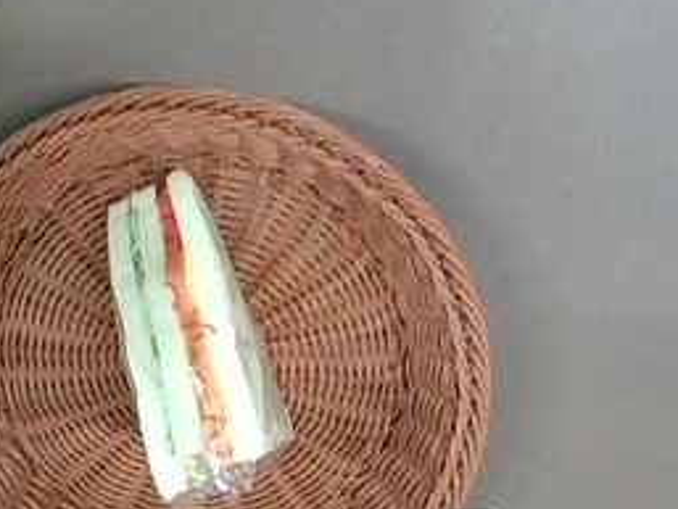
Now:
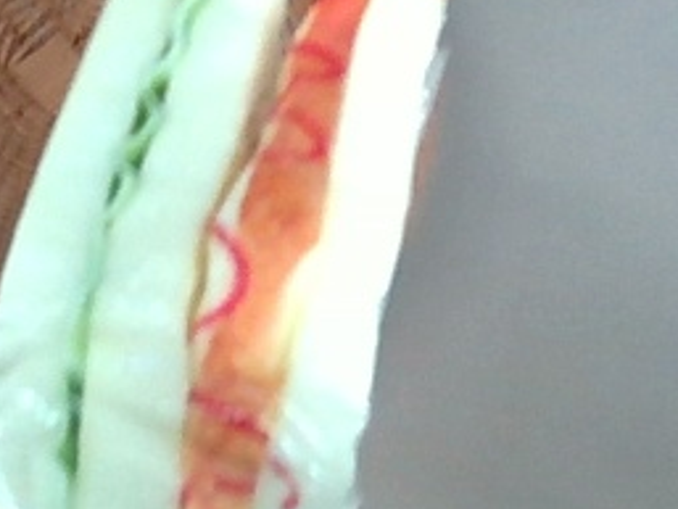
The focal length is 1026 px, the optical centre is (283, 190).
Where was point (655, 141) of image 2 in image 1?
[657, 235]
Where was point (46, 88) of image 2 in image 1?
hidden
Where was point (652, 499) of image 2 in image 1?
out of view
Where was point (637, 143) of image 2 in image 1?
[643, 242]
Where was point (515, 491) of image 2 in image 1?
out of view
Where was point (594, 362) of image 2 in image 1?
out of view
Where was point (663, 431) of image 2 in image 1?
out of view
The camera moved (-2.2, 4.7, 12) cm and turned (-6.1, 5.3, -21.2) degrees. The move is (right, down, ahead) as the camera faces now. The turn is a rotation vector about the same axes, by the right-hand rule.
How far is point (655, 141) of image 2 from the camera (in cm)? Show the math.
Same point in image 1: (657, 235)
Lens distortion: small
Corrected for the turn = (657, 235) rotated by (6.1, -5.3, 21.2) degrees = (533, 239)
Parallax in x = 533 - 655 = -122 px
Pixels from centre = 533 - 283 = 250 px
Depth = (focal length · move right - pixels from centre · move ahead) / parallax = (1026 · (-2.2) - 250 · 12) / (-122) = (-2257.2 - 3000) / (-122) = -5257.2 / (-122) = 43.1 cm
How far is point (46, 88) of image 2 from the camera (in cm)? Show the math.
Same point in image 1: hidden, so can't triangulate
Depth ≈ 41.7 cm
